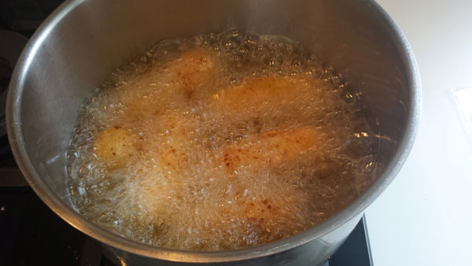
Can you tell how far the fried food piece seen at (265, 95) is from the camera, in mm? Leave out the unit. 478
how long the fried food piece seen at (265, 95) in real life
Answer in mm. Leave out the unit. 80
